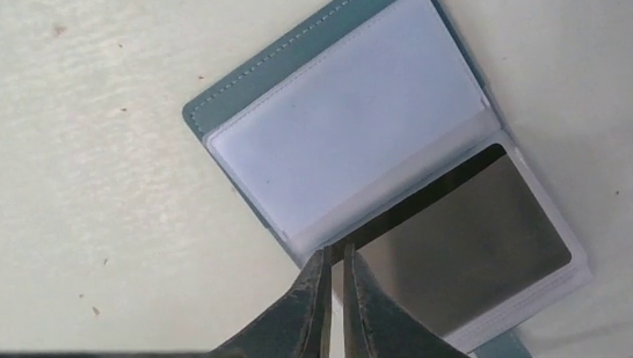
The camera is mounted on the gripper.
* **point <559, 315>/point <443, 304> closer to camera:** point <443, 304>
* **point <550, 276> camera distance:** 18.7cm
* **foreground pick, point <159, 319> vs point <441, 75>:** point <441, 75>
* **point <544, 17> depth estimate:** 19.0cm
